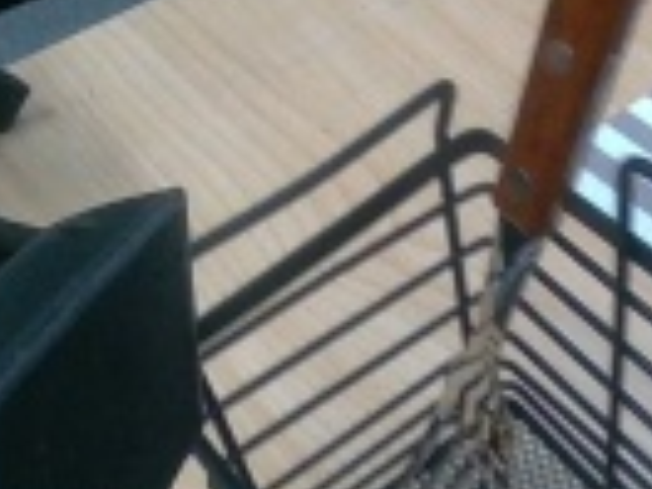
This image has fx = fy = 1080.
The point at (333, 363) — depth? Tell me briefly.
Roughly 0.347 metres.
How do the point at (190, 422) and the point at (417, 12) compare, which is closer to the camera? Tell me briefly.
It's the point at (190, 422).
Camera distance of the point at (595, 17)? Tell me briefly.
It's about 0.166 metres away.
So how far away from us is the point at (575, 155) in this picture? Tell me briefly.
Maybe 0.187 metres.
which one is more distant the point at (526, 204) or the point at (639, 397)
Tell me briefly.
That's the point at (639, 397).
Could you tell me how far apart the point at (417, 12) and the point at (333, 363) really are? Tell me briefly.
Somewhere around 0.187 metres.
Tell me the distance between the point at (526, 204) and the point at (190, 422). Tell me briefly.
Estimated: 0.110 metres.
